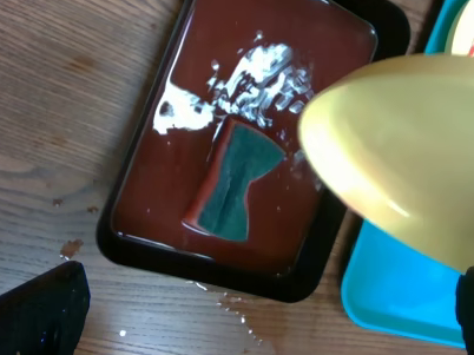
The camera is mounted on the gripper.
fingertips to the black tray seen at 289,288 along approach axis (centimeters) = 18.6
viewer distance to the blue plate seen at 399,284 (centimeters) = 41.2
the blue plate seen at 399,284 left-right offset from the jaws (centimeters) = right 13.5
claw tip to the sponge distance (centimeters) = 23.8
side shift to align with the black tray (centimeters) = right 1.4
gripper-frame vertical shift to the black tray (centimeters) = down 19.5
